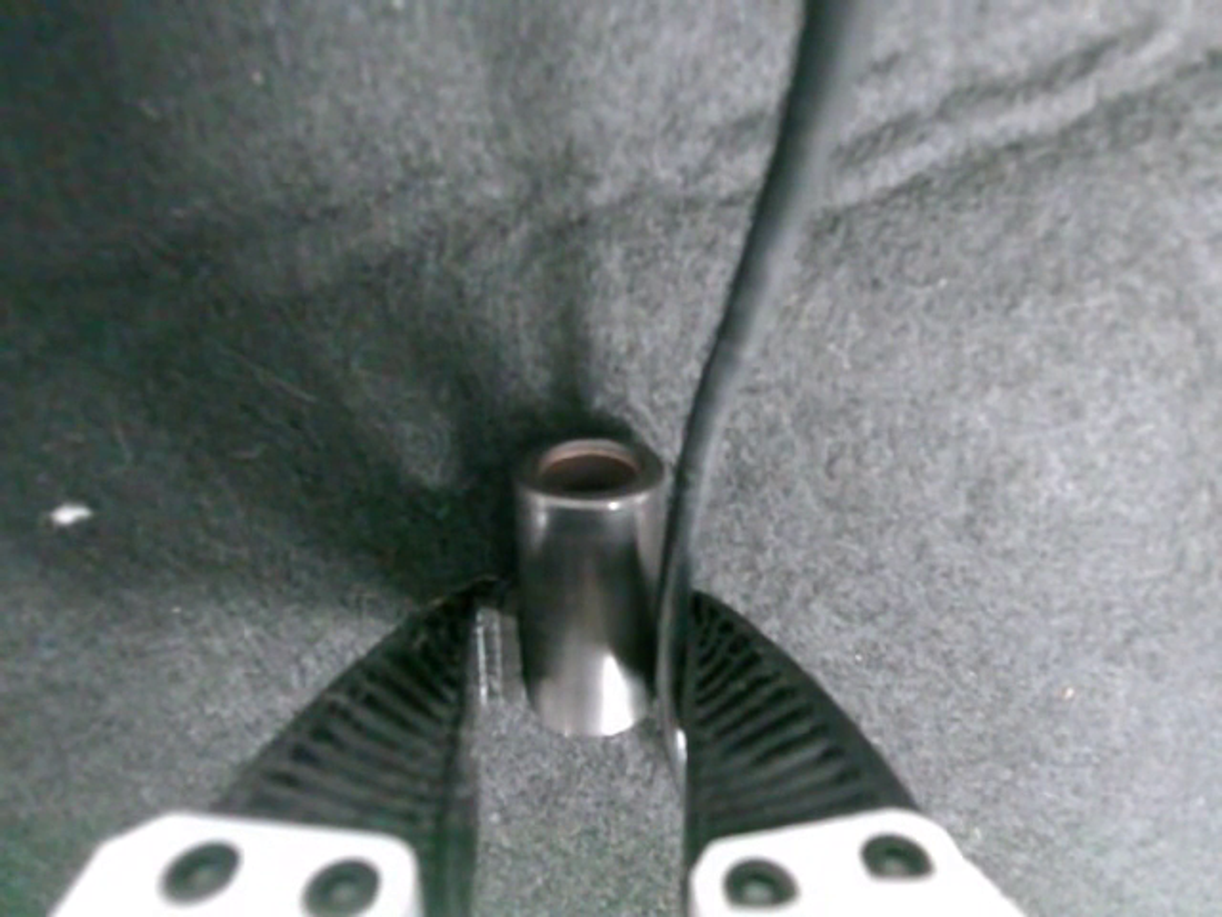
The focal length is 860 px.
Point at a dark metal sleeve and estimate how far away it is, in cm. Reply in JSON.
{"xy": [589, 574], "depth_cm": 11.5}
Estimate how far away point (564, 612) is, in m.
0.12
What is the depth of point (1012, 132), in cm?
14.0
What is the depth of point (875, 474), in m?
0.16
